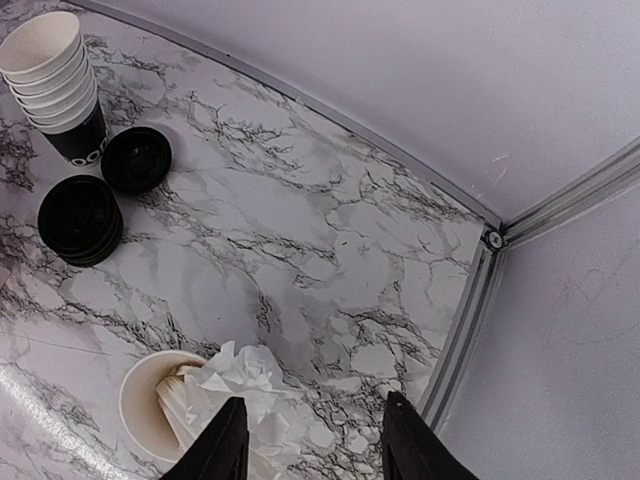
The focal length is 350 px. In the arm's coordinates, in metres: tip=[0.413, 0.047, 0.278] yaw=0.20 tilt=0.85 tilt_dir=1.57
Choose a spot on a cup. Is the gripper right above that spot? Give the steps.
Cup: pixel (145, 422)
Where the gripper would land: (258, 379)
Gap right in the image ≈ -0.096 m
Gap up in the image ≈ -0.037 m
Image right, in the arm's axes = (cos(yaw), sin(yaw)) = (cos(0.20), sin(0.20)) = (0.980, 0.199)
Image up, in the arm's axes = (-sin(yaw), cos(yaw)) = (-0.199, 0.980)
Move = gap right × image right + gap up × image up = -0.096 × (0.980, 0.199) + (-0.037) × (-0.199, 0.980) = (-0.087, -0.055) m
Target = tip + move = (0.413, 0.047) + (-0.087, -0.055) = (0.326, -0.008) m
Distance to move = √((-0.087)² + (-0.055)²) = 0.103 m
Lined up (within 0.02 m)? 0.103 ≥ 0.02, so no
